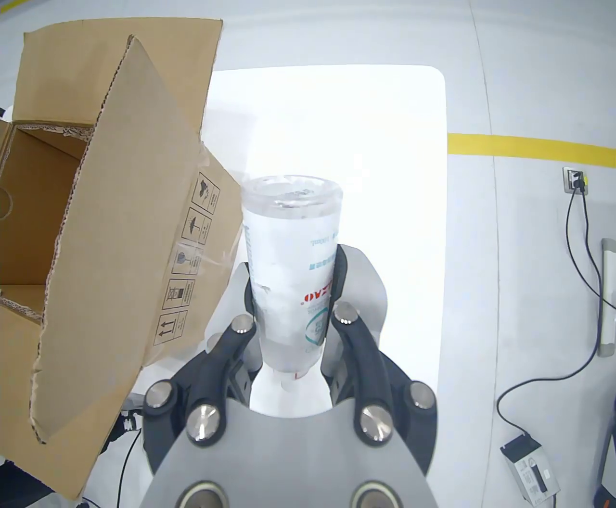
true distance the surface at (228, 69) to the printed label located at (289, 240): 150.3 centimeters.
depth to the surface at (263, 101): 40.8 centimeters.
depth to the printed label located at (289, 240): 8.3 centimeters.
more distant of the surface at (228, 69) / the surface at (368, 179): The surface at (228, 69).
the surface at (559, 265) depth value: 89.1 centimeters.
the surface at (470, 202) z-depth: 95.9 centimeters.
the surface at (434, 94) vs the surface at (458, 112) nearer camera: The surface at (434, 94).
